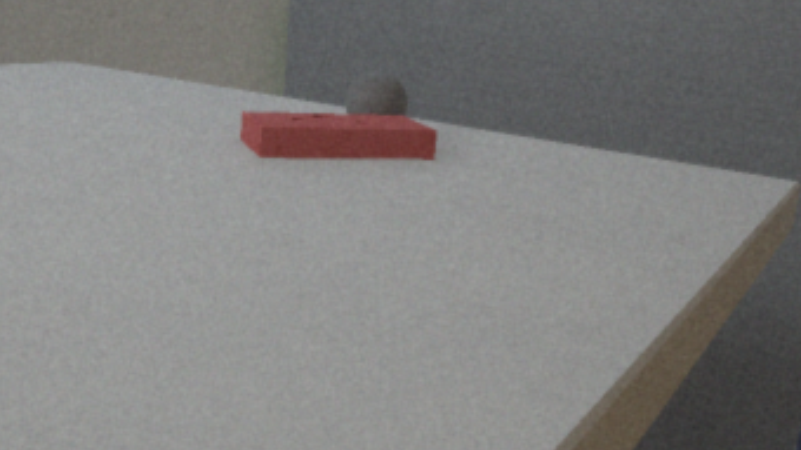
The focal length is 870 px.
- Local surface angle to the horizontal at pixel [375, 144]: 90°
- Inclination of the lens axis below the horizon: 15°
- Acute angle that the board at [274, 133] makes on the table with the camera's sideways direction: 22°
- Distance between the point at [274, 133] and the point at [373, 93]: 10cm
